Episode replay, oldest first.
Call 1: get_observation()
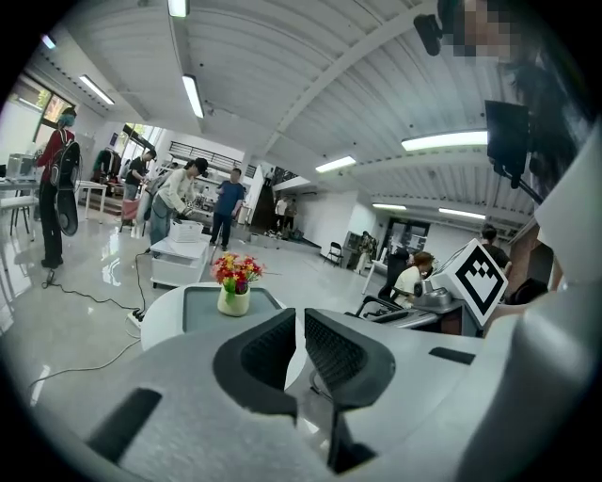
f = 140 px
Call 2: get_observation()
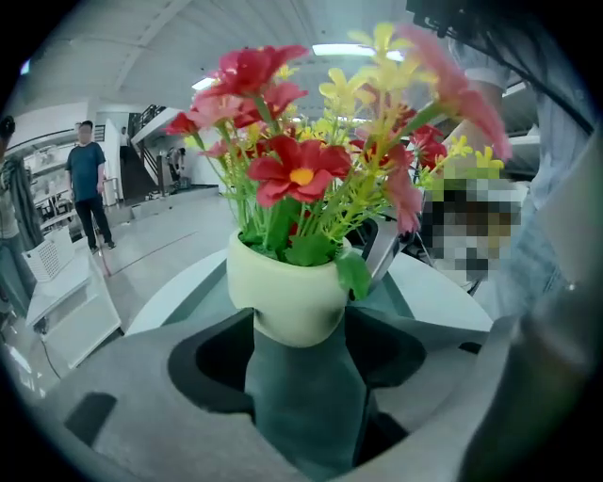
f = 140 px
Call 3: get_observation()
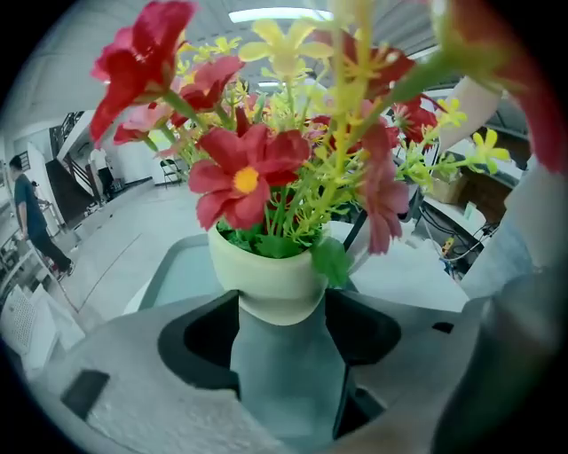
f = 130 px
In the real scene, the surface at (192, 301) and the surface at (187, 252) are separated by 0.5 ft, point to point.
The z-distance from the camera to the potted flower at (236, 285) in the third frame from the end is 1.2 ft.
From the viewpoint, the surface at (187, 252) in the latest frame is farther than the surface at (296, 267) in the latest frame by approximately 0.3 ft.
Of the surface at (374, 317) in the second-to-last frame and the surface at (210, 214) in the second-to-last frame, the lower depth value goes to the surface at (374, 317) in the second-to-last frame.
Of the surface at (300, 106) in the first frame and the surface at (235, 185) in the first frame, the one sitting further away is the surface at (235, 185) in the first frame.
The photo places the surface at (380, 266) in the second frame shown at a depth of 0.4 ft.
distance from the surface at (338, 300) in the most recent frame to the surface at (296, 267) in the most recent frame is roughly 0.1 ft
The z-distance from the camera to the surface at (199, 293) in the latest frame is 0.4 ft.
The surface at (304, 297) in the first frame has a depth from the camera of 6.7 ft.
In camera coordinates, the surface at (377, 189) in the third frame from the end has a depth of 13.4 ft.
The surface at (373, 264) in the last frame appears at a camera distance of 0.5 ft.
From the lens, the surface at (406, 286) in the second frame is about 0.6 ft away.
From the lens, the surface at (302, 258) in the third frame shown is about 0.3 ft away.
